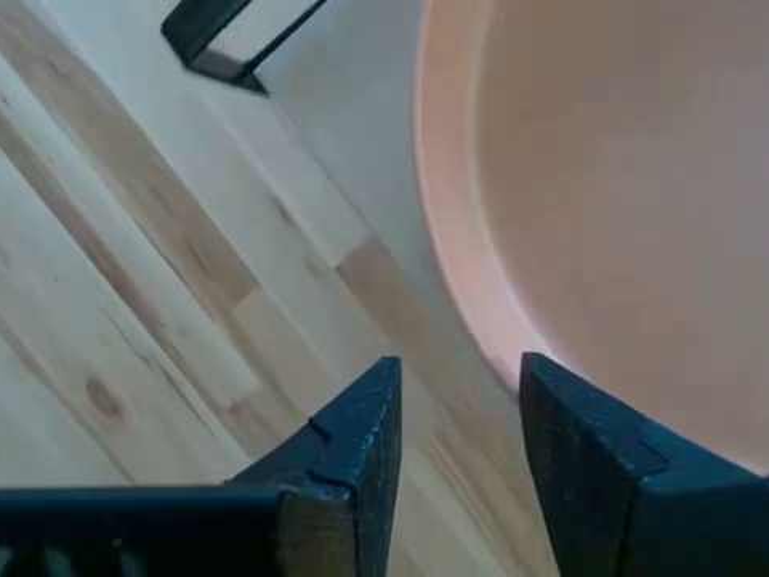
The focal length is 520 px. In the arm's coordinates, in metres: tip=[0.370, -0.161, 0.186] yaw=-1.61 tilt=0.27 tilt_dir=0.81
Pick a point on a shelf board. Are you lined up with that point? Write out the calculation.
Shelf board: pixel (356, 209)
Spot straight below the gripper: (479, 335)
Error right in the image ≈ -0.085 m
Error up in the image ≈ 0.030 m
Image right, in the arm's axes = (cos(yaw), sin(yaw)) = (cos(-1.61), sin(-1.61)) = (-0.039, -0.999)
Image up, in the arm's axes = (-sin(yaw), cos(yaw)) = (0.999, -0.039)
Move = error right × image right + error up × image up = -0.085 × (-0.039, -0.999) + 0.030 × (0.999, -0.039) = (0.033, 0.084) m
Target = tip + move = (0.370, -0.161) + (0.033, 0.084) = (0.403, -0.077) m
Distance to move = √(0.033² + 0.084²) = 0.090 m
Lined up (within 0.02 m)? 0.090 ≥ 0.02, so no
